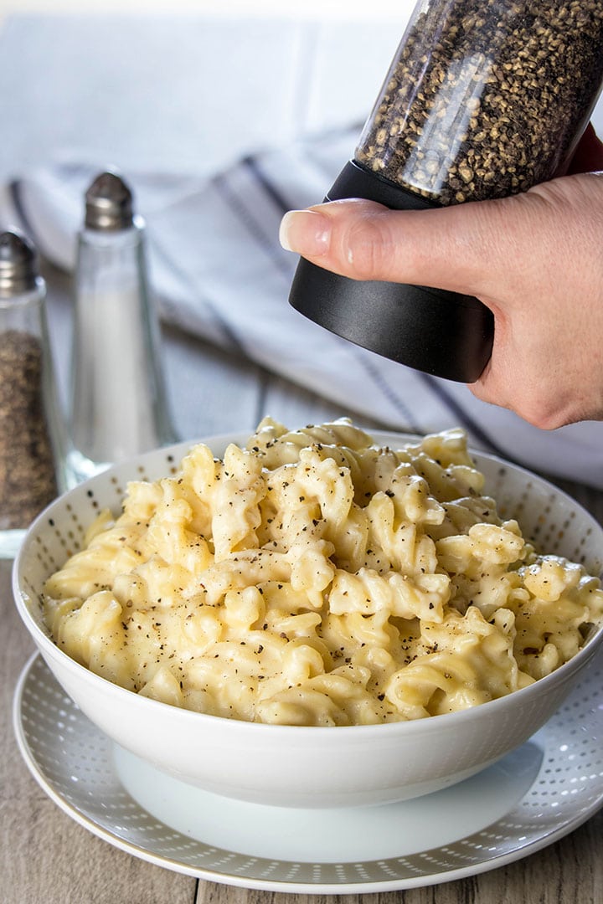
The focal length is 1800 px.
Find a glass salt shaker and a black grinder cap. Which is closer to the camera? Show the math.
Glass salt shaker: pixel (114, 337), depth ≈ 75.5 cm
Black grinder cap: pixel (396, 305), depth ≈ 53.1 cm
Comparison: 53.1 < 75.5
Answer: black grinder cap
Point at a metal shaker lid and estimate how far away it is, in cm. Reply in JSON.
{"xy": [109, 203], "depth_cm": 72.6}
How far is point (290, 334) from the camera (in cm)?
82.9
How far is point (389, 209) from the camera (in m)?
0.53
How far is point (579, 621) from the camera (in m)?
0.55
